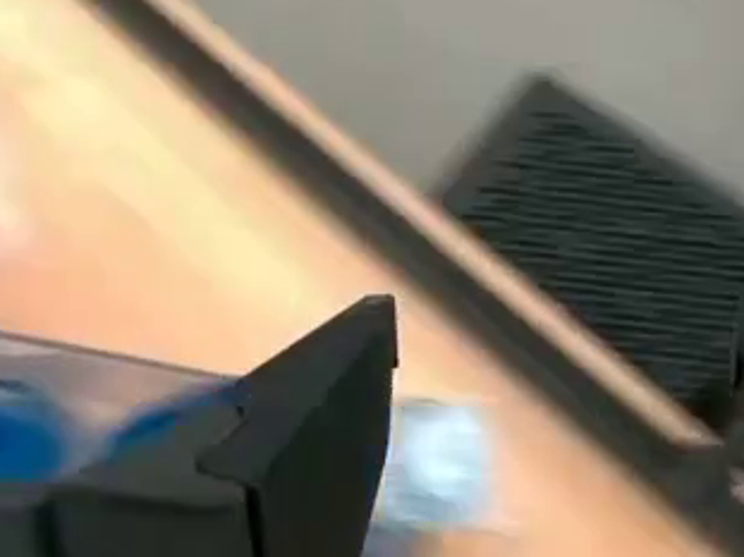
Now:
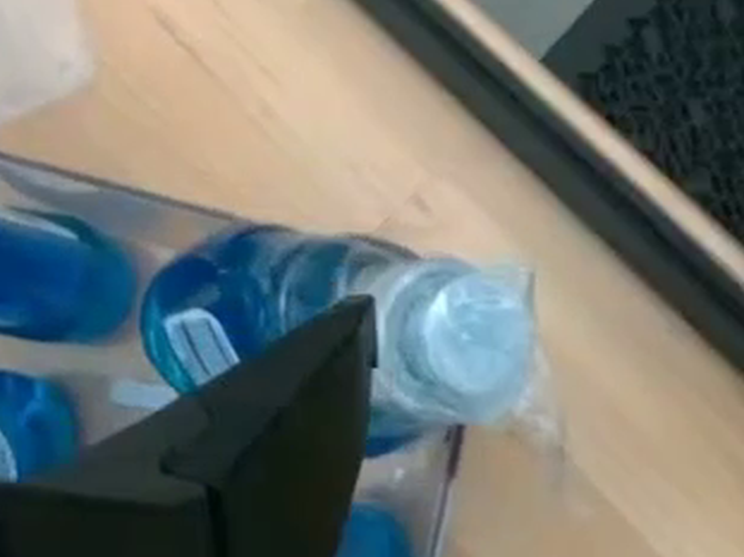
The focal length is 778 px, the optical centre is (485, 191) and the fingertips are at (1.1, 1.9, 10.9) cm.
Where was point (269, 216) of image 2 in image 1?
[205, 364]
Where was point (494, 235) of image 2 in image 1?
[419, 370]
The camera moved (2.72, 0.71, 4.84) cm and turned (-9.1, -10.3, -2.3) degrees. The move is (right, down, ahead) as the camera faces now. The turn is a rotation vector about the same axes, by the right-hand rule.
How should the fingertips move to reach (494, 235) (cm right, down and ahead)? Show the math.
In image 1: (419, 370)
Lens distortion: small
With the camera's turn undone = (419, 370) rotated by (9.1, 10.3, 2.3) degrees = (555, 243)
Shift in x = 555 - 494 = 61 px
Pixels from centre = 555 - 485 = 70 px
Depth = (focal length × move right - pixels from centre × move ahead) / shift = (778 × 2.72 - 70 × 4.84) / 61 = (2116.16 - 338.8) / 61 = 1777.36 / 61 = 29.1 cm
Right of the camera = (x - centre x) × depth / focal length = (494 - 485) × 29.1 / 778 = 0.3 cm
Down from the camera = (y - centre y) × depth / focal length = (235 - 191) × 29.1 / 778 = 1.6 cm
From the fingertips = (right, down, depth) - fingertips = (0.3, 1.6, 29.1) - (1.1, 1.9, 10.9) = (-0.8, -0.3, 18.2) cm
Between the fingers? no
